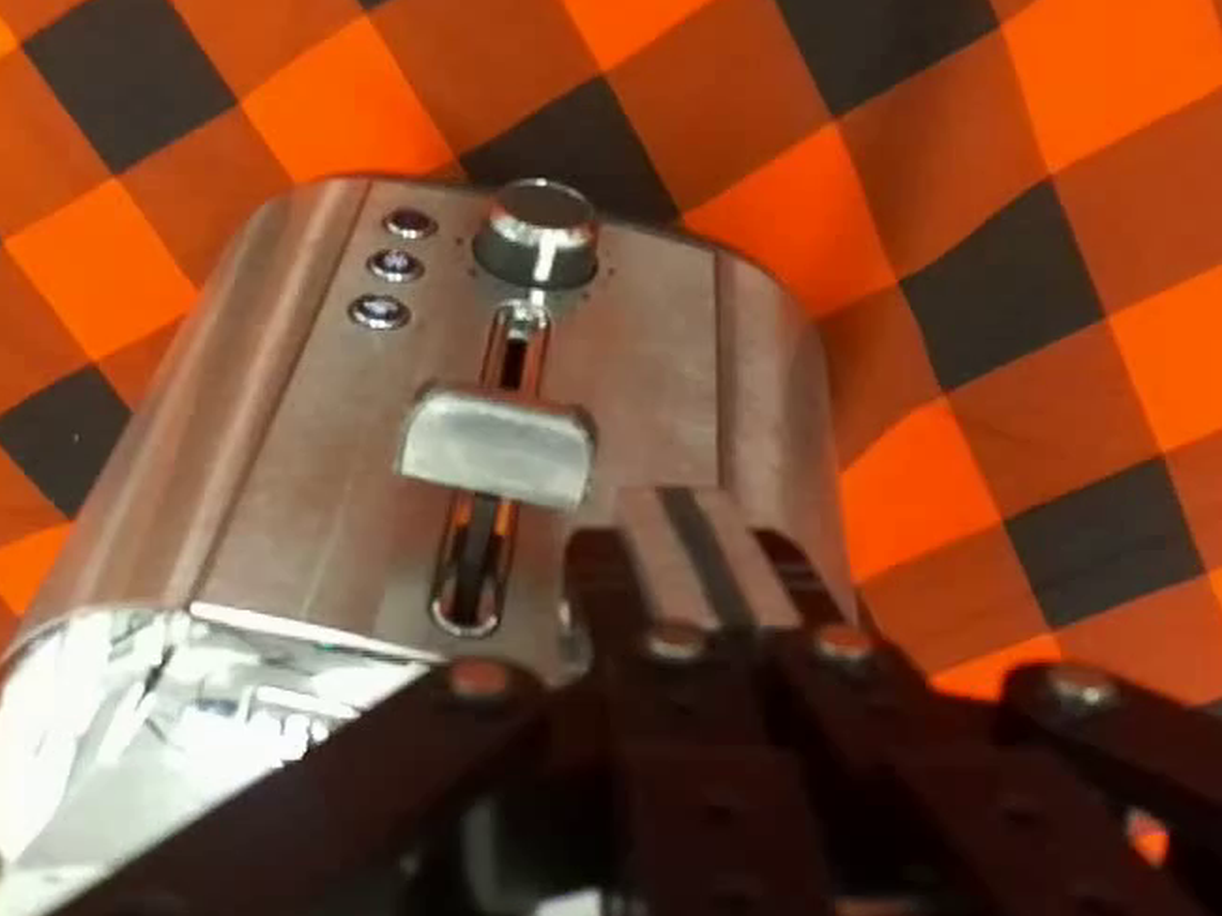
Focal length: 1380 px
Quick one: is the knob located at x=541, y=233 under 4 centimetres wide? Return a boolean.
true

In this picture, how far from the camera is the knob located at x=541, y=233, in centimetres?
It's roughly 27.8 centimetres from the lens.

